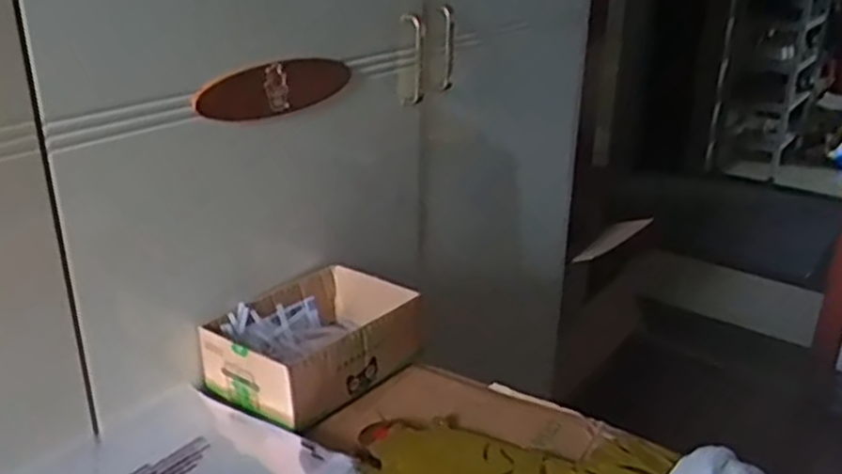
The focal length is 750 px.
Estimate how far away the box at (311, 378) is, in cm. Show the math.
Edge pixels: (219, 396), (419, 292)
Actual size: about 22.0 cm
Apparent size = sqrt((419 - 219)^2 + (396 - 292)^2) = 225 px
Depth = focal length * actual size / apparent size = 750 * 22.0 / 225 = 73.3 cm
